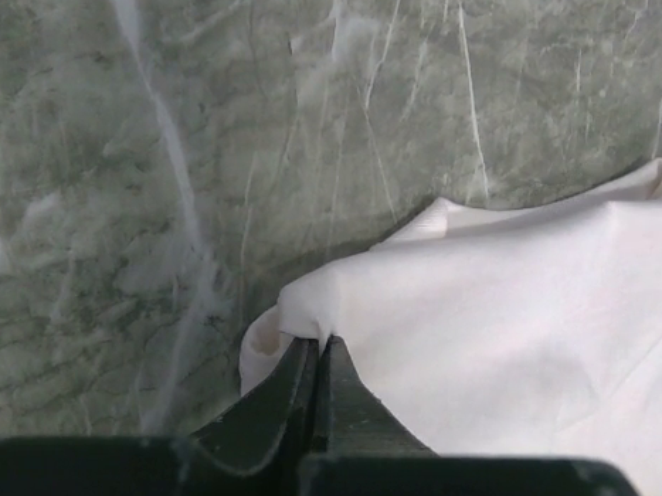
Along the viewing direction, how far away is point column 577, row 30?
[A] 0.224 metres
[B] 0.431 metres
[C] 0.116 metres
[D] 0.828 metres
[A]

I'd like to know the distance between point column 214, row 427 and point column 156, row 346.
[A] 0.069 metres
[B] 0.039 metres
[A]

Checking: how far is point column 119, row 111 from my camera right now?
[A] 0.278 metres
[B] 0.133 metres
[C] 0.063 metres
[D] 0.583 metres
[B]

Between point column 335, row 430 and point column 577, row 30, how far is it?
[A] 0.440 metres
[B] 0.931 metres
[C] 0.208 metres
[C]

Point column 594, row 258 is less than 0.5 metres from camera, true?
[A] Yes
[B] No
[A]

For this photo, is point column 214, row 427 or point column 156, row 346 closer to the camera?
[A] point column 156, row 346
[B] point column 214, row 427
[B]

